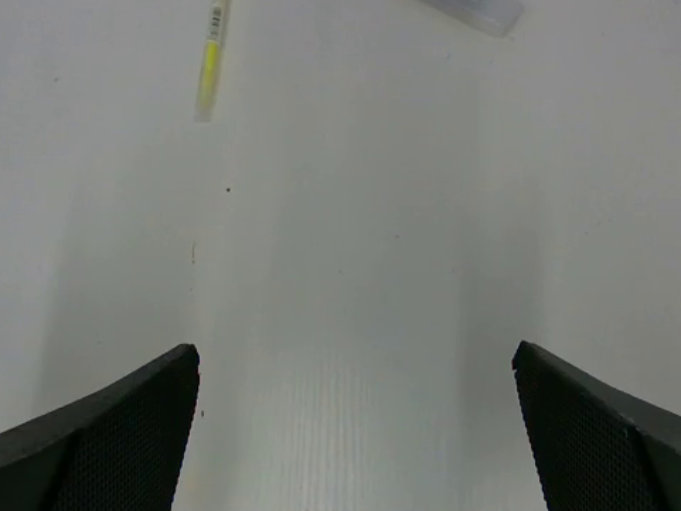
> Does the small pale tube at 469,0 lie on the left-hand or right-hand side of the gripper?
right
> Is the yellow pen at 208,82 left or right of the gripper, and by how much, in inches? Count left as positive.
+3.8
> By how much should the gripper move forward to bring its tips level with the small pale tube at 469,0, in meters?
0.256
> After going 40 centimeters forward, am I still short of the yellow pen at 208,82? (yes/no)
no
